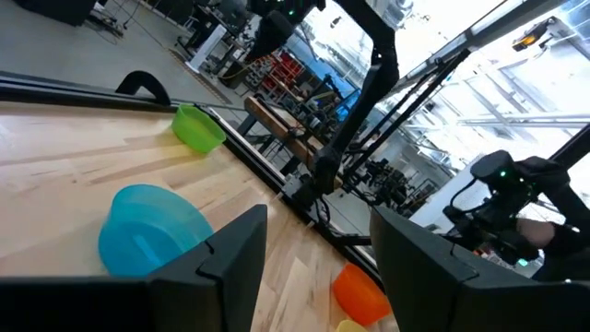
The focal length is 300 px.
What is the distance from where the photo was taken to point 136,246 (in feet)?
0.873

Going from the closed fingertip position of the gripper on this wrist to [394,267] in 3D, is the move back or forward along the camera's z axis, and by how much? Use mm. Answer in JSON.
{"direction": "back", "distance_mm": 24}

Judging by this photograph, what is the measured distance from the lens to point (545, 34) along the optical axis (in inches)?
117.09

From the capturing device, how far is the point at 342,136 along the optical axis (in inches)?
28.18

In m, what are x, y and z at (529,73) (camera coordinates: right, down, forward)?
(2.787, -1.144, 3.538)

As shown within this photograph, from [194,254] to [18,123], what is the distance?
0.379 m

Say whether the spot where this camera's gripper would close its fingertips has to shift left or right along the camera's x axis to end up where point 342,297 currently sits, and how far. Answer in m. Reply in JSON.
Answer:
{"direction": "right", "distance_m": 0.074}

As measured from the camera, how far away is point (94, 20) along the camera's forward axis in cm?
322.1

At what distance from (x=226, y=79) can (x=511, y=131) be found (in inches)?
168.73

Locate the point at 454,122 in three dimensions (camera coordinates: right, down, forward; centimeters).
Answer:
(232.0, -68.9, 438.9)

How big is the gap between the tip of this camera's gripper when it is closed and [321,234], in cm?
67.4

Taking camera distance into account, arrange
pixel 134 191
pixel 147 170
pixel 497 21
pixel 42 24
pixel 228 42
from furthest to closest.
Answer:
pixel 228 42 > pixel 42 24 > pixel 497 21 > pixel 147 170 > pixel 134 191

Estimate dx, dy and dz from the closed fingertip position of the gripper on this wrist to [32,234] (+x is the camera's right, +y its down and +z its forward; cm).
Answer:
(-22.8, 3.5, 13.3)

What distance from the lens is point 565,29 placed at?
110.08 inches

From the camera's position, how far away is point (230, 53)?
4.734m

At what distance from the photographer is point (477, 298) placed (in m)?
0.053

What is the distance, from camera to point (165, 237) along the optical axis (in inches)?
11.32

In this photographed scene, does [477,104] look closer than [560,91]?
No

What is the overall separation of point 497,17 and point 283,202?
2.413 m

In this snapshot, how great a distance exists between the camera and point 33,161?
0.295 metres

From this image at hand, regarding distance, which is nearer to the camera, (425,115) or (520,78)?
(520,78)

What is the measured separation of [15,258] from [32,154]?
12.8cm

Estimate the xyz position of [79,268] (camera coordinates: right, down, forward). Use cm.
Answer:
(-18.4, 8.5, 25.0)

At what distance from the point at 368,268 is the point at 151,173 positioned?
57.5cm

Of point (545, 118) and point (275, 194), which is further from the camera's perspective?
point (545, 118)

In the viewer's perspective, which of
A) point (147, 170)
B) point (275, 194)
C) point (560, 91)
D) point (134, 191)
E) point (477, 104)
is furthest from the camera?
point (477, 104)
